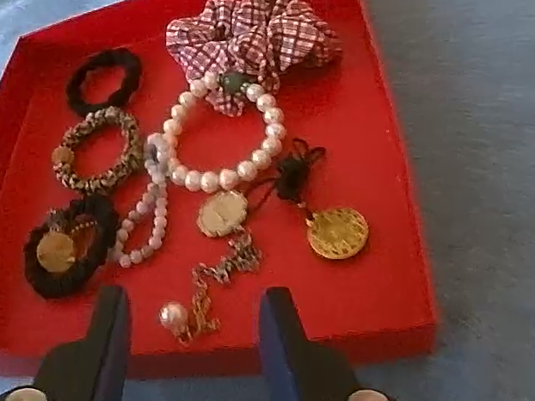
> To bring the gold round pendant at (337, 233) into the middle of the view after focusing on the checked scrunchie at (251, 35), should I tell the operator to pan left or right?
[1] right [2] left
1
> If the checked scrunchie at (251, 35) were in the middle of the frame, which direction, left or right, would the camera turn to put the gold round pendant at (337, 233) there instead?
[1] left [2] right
2
